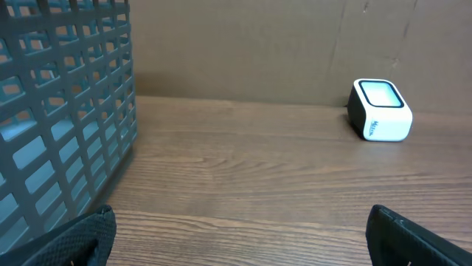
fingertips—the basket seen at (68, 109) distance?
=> 18.8 cm
